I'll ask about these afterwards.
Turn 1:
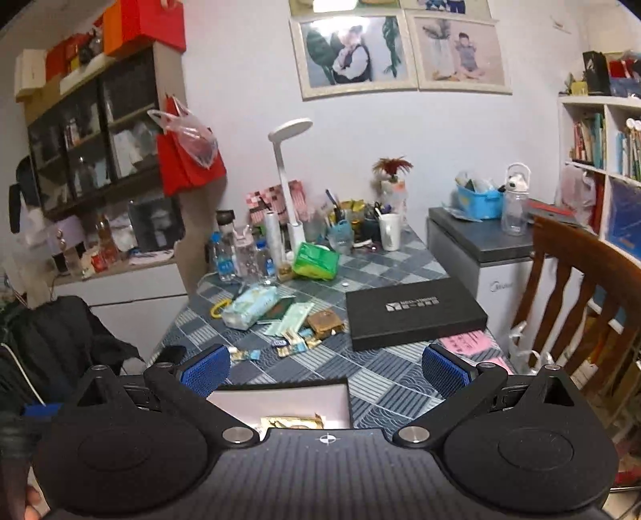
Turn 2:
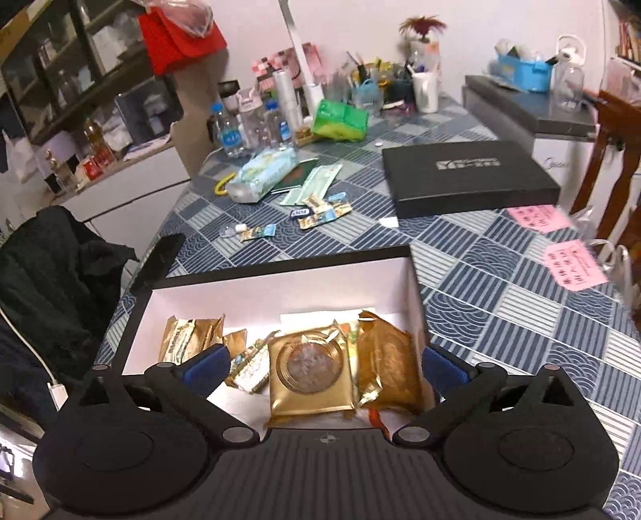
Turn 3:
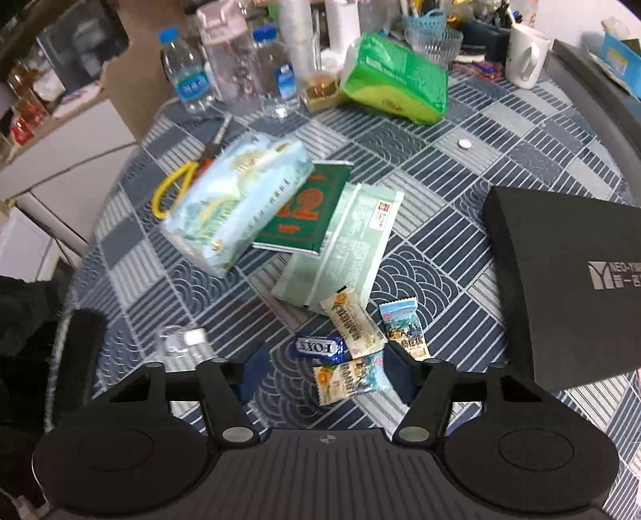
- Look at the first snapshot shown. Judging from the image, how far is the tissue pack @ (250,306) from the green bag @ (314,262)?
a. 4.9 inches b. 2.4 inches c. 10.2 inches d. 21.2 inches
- c.
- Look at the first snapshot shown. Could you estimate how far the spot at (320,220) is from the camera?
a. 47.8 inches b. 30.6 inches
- a.
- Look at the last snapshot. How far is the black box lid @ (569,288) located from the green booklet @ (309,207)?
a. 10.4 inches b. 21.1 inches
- a.
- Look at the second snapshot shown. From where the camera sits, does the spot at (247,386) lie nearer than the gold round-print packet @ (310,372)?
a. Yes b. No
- b.
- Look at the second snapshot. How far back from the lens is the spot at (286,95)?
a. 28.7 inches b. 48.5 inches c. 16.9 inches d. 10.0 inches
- a.
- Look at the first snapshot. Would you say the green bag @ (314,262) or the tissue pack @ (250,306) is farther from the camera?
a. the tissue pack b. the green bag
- b.
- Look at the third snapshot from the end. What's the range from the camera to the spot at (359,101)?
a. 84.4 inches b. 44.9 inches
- b.
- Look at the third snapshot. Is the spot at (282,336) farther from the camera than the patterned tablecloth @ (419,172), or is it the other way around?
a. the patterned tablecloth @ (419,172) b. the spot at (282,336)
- a.
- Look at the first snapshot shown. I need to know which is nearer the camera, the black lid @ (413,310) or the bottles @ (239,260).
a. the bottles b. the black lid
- b.
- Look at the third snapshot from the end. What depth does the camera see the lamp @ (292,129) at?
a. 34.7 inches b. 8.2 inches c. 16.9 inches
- a.
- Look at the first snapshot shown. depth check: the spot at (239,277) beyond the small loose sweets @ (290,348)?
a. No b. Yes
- b.
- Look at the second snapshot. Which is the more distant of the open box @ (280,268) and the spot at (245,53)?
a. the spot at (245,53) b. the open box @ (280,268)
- a.
